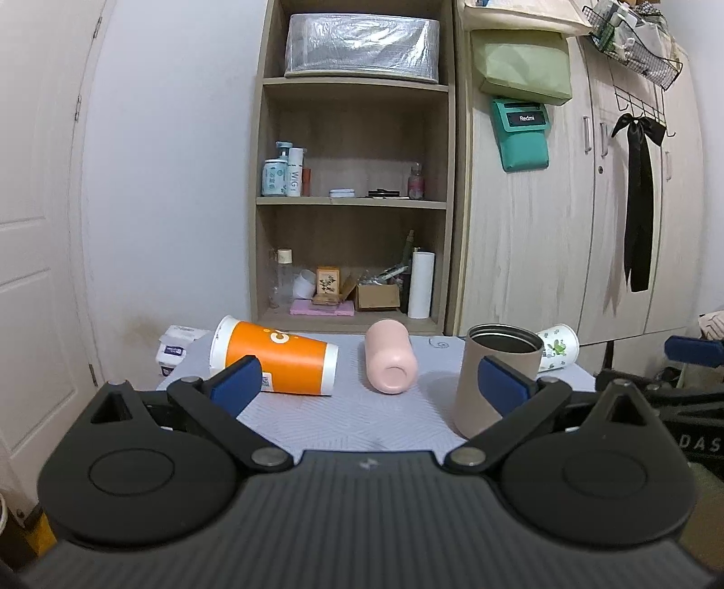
Query: what is distance of pixel [326, 280] to the camera
Use cm. Just the number.
Result: 99.1
Query: Give me the depth of pixel [529, 375]. Use cm. Just the number.
Result: 26.4
Query: For this image, is the camera closer to pixel [254, 66] or not, when compared with pixel [382, 422]? Return a boolean.
Result: False
Query: From the camera's point of view, is pixel [332, 329] or pixel [183, 112] farther away?
Result: pixel [183, 112]
Query: Is pixel [530, 306] more than 150 centimetres from where the picture was taken? Return a boolean.
Result: False
Query: Checking: how far is pixel [529, 375] from pixel [254, 66] (cm)? Just the number.
Result: 122.6
Query: Estimate the real-world distance between pixel [382, 422] and pixel [183, 112]. Use cm. Just the number.
Result: 121.1
